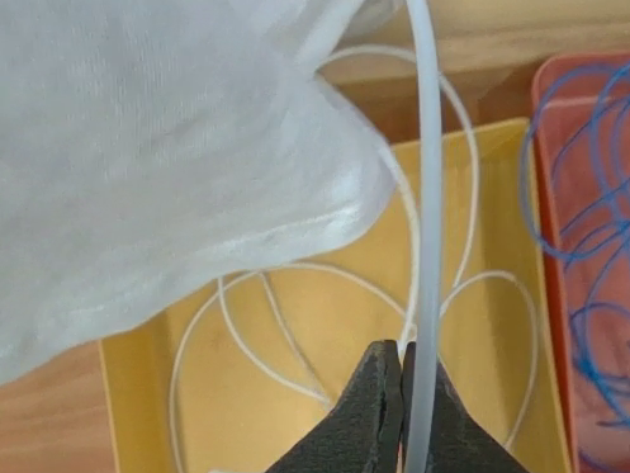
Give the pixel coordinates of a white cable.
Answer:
(431, 146)

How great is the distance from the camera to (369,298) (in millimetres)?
382

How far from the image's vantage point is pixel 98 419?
0.395 meters

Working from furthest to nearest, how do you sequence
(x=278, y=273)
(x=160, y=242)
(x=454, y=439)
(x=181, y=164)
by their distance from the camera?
(x=278, y=273)
(x=160, y=242)
(x=181, y=164)
(x=454, y=439)

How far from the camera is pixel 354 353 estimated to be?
38.0cm

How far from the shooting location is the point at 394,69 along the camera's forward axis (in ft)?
1.118

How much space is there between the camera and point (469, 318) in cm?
37.3

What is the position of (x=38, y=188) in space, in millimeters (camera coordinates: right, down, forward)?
(-44, -8, 137)

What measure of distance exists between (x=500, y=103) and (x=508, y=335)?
10.5 cm

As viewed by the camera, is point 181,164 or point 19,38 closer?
point 19,38

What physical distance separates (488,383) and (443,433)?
28.2 centimetres

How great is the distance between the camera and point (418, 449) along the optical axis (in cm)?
9.4

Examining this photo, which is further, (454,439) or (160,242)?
(160,242)

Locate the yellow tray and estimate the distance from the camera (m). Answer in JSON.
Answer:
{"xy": [140, 430], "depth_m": 0.356}

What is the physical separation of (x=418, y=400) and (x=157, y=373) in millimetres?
289

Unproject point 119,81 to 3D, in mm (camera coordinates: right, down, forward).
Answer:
(-28, -22, 124)

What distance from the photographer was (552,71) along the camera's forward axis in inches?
12.79

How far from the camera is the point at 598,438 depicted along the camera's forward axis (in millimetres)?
360

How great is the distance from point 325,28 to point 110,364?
161mm
